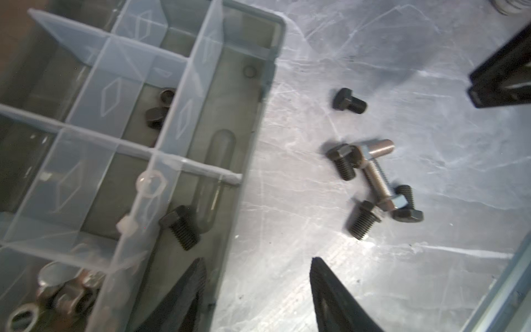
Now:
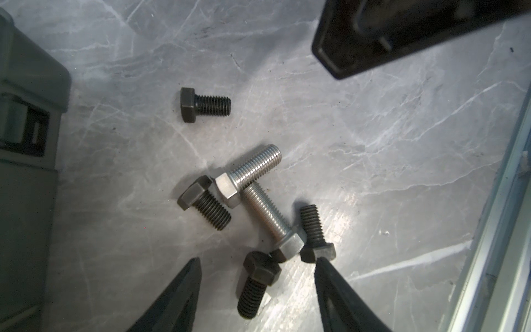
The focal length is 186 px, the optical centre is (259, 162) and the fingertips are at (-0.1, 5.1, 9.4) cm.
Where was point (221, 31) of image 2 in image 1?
[361, 61]
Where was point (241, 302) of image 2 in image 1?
[355, 226]
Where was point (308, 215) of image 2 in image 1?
[404, 190]
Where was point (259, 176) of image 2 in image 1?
[379, 155]
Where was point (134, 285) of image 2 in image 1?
[287, 196]
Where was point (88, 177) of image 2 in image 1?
[271, 123]
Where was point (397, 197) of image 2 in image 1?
[462, 205]
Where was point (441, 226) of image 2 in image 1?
[491, 236]
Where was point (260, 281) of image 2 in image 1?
[375, 216]
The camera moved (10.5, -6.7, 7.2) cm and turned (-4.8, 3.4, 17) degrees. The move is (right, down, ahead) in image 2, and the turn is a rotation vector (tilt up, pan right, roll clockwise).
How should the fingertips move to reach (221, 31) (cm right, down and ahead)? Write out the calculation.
In image 1: (361, 61)
Lens distortion: small
Without the rotation = (361, 61) rotated by (4.8, -3.4, -17) degrees = (316, 18)
Parallax in x = 316 − 221 = 95 px
Pixels from centre = 316 − 259 = 57 px
Depth = (focal length × move right − pixels from centre × move ahead) ÷ parallax = (186 × 10.5 − 57 × 7.2) ÷ 95 = (1953 − 410.4) ÷ 95 = 1542.6 ÷ 95 = 16.2 cm
Right of the camera ≈ -3.3 cm
Down from the camera ≈ -10.7 cm
Offset = (right, down, depth) − fingertips = (-3.3, -10.7, 16.2) − (-0.1, 5.1, 9.4) = (-3.2, -15.8, 6.8) cm
If I closed now, would that point be between the fingertips? no
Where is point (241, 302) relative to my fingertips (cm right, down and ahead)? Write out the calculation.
In image 1: (355, 226)
Lens distortion: small
Without the rotation = (355, 226) rotated by (4.8, -3.4, -17) degrees = (351, 180)
Parallax in y = 180 − 302 = -122 px
Pixels from centre = 180 − 162 = 18 px
Depth = (focal length × move down − pixels from centre × move ahead) ÷ parallax = (186 × (-6.7) − 18 × 7.2) ÷ (-122) = (-1246.2 − 129.6) ÷ (-122) = -1375.8 ÷ (-122) = 11.3 cm
Right of the camera ≈ -1.1 cm
Down from the camera ≈ 7.9 cm
Offset = (right, down, depth) − fingertips = (-1.1, 7.9, 11.3) − (-0.1, 5.1, 9.4) = (-1.0, 2.8, 1.9) cm
If I closed now, would that point be between the fingertips? no
